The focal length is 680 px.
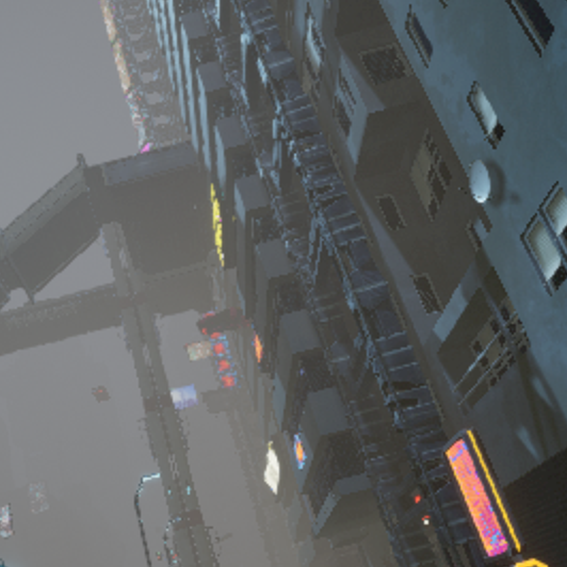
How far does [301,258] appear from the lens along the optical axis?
2401 cm

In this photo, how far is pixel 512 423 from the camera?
52.9ft

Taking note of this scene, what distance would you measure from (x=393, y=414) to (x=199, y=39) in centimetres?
1994

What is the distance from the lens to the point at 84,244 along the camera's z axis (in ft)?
138

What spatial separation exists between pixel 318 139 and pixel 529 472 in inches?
414

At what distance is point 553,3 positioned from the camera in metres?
12.1

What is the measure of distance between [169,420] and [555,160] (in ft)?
132

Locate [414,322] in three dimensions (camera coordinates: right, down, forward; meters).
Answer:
(3.62, 1.31, 20.78)

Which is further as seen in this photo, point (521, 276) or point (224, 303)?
point (224, 303)

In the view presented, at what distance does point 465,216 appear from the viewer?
19735mm

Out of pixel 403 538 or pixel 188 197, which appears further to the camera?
pixel 188 197

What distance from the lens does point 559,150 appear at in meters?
12.6

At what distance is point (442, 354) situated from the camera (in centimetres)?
1960

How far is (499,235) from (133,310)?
42.2m

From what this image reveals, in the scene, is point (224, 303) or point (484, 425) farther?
point (224, 303)

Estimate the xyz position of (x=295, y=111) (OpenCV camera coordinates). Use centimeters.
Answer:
(13, -481, 2112)

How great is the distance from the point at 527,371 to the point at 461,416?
4145 millimetres

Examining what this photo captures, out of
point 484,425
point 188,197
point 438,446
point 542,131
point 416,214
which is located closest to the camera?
point 542,131

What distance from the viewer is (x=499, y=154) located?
14414mm

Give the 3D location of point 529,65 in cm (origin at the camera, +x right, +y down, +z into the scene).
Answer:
(394, -350, 1296)

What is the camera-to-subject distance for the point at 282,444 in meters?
52.2

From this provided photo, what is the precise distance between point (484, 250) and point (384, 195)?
7.69 metres

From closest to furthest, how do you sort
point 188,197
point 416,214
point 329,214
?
1. point 329,214
2. point 416,214
3. point 188,197
